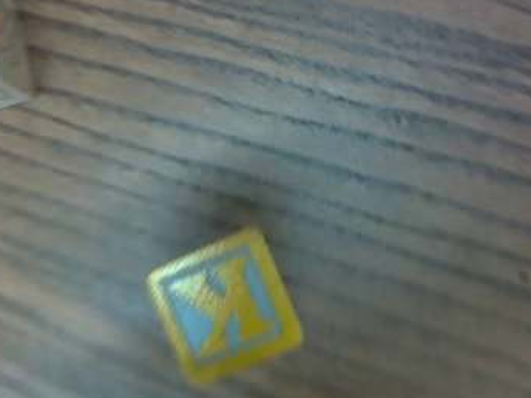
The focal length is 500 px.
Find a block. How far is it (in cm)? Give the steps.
Position in the image: (216, 289)
Edges: (200, 250), (250, 366)
Span in pixels = sqrt((250 - 200)^2 + (366 - 250)^2) = 126 px
Real span: about 3.7 cm
Depth = focal length * real span / span in pixels = 500 * 3.7 / 126 = 14.7 cm
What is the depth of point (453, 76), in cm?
13.9
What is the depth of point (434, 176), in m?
0.141
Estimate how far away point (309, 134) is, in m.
0.143
